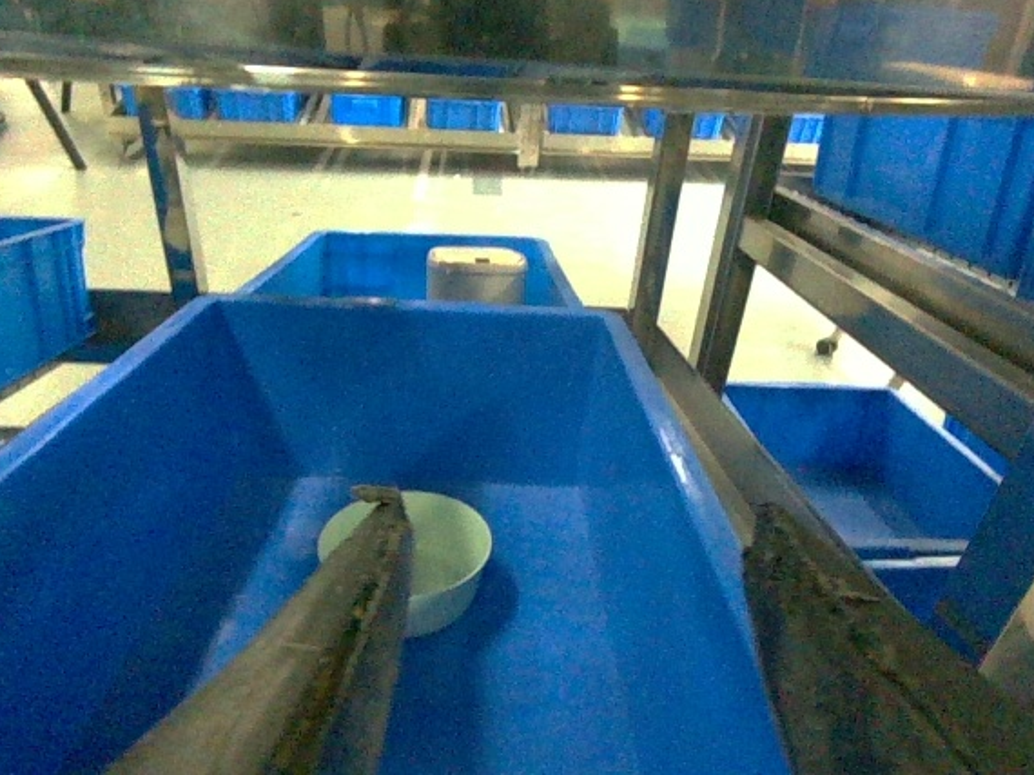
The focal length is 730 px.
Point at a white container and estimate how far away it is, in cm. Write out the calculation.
Pixel: (487, 274)
Endpoints: (426, 271), (524, 276)
Size in pixels = √((524 - 426)² + (276 - 271)²) = 98 px
Actual size ≈ 12.5 cm
Depth = focal length · actual size / size in pixels = 730 · 12.5 / 98 = 93.1 cm
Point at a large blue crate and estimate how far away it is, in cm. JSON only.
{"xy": [329, 265], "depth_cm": 99.5}
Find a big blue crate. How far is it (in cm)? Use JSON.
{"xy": [2, 304], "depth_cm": 83.5}
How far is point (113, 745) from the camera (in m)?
0.395
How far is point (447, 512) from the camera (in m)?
0.548
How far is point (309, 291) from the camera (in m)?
0.894
